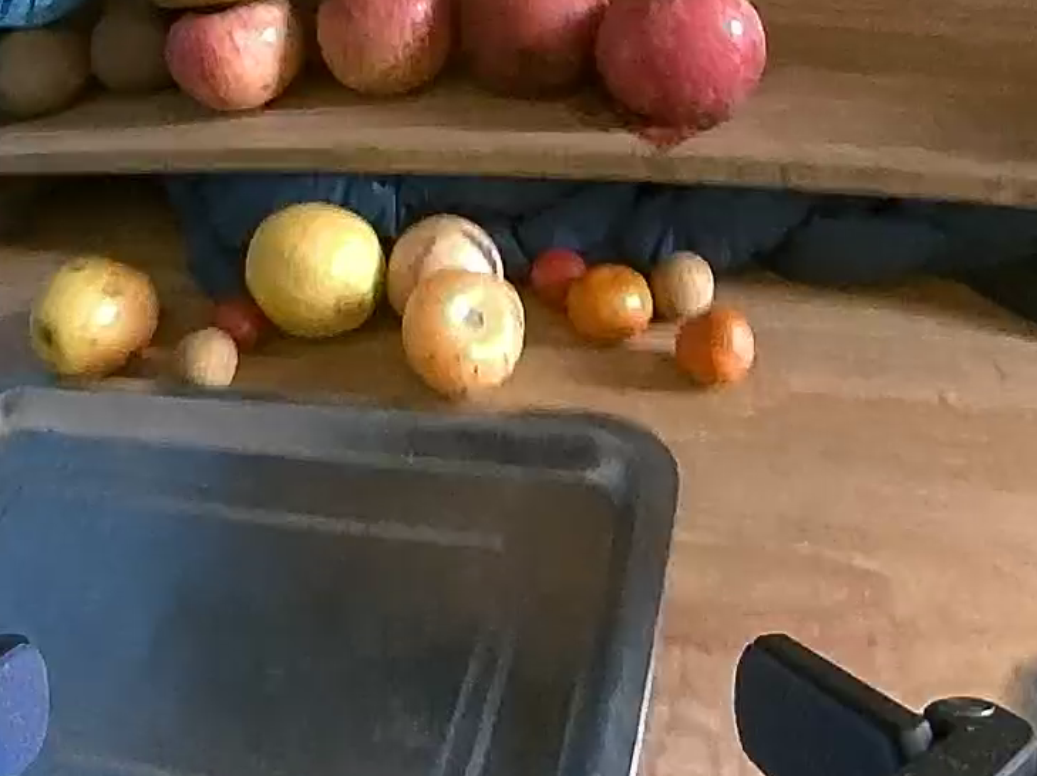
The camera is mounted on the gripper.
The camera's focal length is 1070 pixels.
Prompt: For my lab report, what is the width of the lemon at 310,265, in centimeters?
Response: 5.9 centimeters

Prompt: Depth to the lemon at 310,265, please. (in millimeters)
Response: 428 millimeters

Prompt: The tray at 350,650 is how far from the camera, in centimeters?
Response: 32.1 centimeters

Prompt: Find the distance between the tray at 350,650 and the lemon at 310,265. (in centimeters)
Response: 17.0 centimeters

